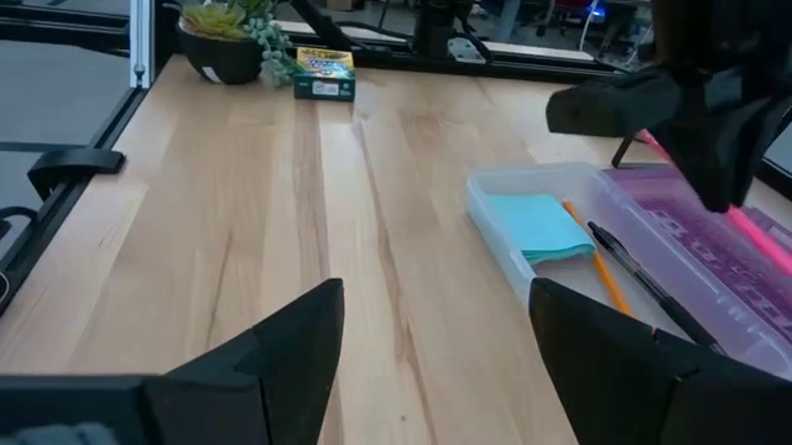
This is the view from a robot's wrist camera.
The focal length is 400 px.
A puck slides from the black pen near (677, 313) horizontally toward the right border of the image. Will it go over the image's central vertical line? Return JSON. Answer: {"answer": "no"}
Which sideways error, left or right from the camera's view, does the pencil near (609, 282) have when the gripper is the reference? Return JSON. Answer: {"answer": "right"}
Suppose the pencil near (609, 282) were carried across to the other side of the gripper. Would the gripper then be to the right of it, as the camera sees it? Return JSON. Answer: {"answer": "yes"}
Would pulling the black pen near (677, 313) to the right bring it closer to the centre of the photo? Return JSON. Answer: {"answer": "no"}
